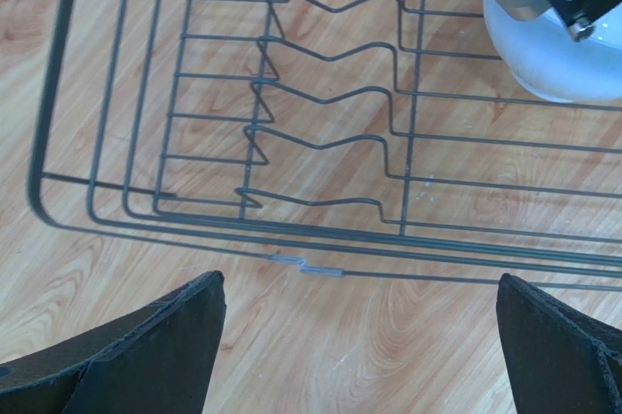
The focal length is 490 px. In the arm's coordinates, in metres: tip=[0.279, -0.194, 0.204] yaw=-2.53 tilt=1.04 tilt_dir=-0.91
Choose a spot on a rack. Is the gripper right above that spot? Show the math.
Rack: at (383, 167)
Where the gripper would land: (385, 299)
Gap right in the image ~ -0.002 m
Gap up in the image ~ 0.094 m
Image right, in the arm's axes = (cos(yaw), sin(yaw)) = (cos(-2.53), sin(-2.53)) = (-0.819, -0.574)
Image up, in the arm's axes = (-sin(yaw), cos(yaw)) = (0.574, -0.819)
Move = gap right * image right + gap up * image up = -0.002 * (-0.819, -0.574) + 0.094 * (0.574, -0.819) = (0.056, -0.076) m
Target = tip + move = (0.279, -0.194) + (0.056, -0.076) = (0.335, -0.270) m
Length of the move = sqrt(0.056**2 + (-0.076)**2) = 0.094 m
Lined up (within 0.02 m)? 0.094 >= 0.02, so no
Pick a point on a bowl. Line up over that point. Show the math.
Bowl: at (575, 61)
Where the gripper would land: (385, 299)
Gap right in the image ~ 0.098 m
Gap up in the image ~ 0.118 m
Image right, in the arm's axes = (cos(yaw), sin(yaw)) = (cos(-2.53), sin(-2.53)) = (-0.819, -0.574)
Image up, in the arm's axes = (-sin(yaw), cos(yaw)) = (0.574, -0.819)
Move = gap right * image right + gap up * image up = 0.098 * (-0.819, -0.574) + 0.118 * (0.574, -0.819) = (-0.013, -0.153) m
Target = tip + move = (0.279, -0.194) + (-0.013, -0.153) = (0.266, -0.347) m
Length of the move = sqrt((-0.013)**2 + (-0.153)**2) = 0.154 m
Lined up before moving (within 0.02 m)? 0.154 >= 0.02, so no
